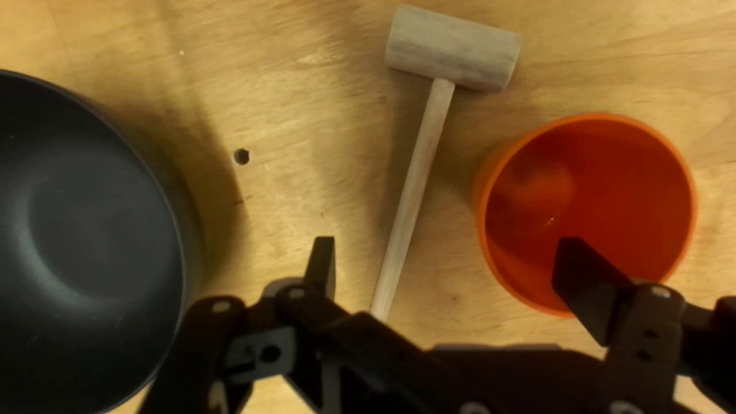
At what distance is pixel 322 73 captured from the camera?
0.244 meters

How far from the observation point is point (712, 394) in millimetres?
112

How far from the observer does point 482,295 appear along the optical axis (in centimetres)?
26.3

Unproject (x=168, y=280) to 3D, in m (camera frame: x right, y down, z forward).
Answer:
(-0.127, 0.045, 0.267)

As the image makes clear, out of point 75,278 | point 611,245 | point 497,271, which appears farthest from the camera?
point 75,278

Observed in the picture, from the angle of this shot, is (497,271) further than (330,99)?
No

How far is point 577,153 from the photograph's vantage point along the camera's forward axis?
222mm

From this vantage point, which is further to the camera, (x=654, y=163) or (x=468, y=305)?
(x=468, y=305)

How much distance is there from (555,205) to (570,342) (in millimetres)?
93

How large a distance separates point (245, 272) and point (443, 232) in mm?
127

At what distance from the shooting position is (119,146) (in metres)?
0.250

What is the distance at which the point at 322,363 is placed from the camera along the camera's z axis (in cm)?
9.6

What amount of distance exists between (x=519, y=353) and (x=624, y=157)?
13.6 centimetres

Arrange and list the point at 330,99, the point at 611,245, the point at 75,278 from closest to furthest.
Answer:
the point at 611,245 < the point at 330,99 < the point at 75,278

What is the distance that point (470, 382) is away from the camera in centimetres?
7.9

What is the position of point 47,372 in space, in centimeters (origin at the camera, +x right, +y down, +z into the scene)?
(-18.8, 9.5, 24.5)

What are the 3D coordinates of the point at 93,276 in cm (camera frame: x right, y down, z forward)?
(-18.0, 4.4, 27.4)

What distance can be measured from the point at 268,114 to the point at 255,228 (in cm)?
7.0

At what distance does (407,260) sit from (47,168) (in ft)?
0.748

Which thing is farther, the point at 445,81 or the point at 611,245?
the point at 445,81

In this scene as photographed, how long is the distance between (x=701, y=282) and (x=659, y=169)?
12.4 cm

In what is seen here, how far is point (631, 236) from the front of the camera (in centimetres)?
19.0

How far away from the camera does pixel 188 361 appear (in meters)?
0.089
